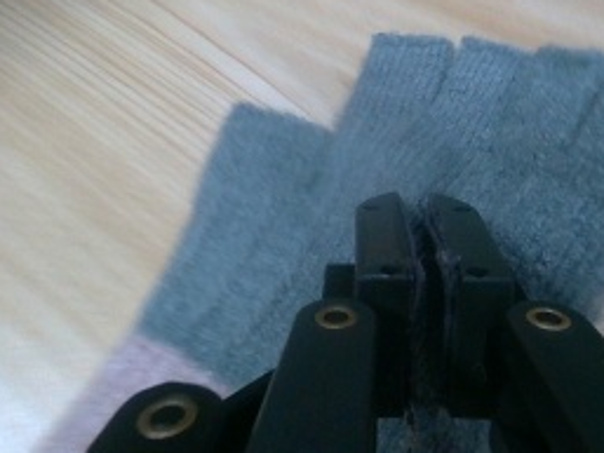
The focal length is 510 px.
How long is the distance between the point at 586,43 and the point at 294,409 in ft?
0.478

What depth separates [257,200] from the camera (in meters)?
0.118

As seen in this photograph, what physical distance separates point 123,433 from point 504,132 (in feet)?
0.307

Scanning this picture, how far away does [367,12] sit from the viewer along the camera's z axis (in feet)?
0.534

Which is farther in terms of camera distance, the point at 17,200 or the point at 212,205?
the point at 17,200

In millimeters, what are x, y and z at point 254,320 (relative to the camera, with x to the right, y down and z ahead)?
(-9, 18, 103)

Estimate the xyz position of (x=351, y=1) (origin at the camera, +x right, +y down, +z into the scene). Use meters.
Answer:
(0.017, -0.075, 0.166)

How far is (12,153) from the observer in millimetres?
161

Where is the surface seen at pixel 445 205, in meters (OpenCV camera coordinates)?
(0.027, -0.004, 0.093)

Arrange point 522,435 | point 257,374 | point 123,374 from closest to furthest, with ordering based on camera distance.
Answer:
point 522,435, point 257,374, point 123,374

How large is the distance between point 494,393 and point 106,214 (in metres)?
0.113

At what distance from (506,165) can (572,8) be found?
0.085m

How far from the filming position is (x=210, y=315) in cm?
10.6

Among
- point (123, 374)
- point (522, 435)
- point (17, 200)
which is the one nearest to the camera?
point (522, 435)

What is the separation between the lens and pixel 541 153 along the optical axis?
10.1cm

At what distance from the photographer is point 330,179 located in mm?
115

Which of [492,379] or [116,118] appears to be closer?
[492,379]

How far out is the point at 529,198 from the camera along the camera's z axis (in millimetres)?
96

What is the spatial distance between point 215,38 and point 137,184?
5.6 centimetres

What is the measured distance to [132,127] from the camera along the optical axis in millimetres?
158

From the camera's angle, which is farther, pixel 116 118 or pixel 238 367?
pixel 116 118

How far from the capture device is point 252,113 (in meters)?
0.152

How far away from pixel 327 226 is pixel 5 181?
0.340 feet
